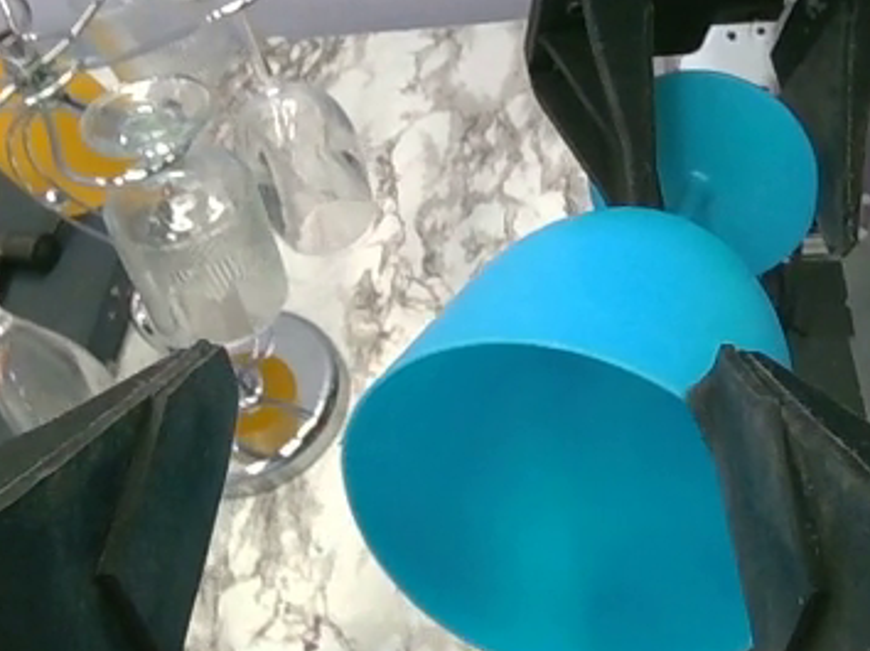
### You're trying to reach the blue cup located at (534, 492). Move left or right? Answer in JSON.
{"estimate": "right"}

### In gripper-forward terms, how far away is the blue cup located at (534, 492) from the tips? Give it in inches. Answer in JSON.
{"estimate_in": 0.6}

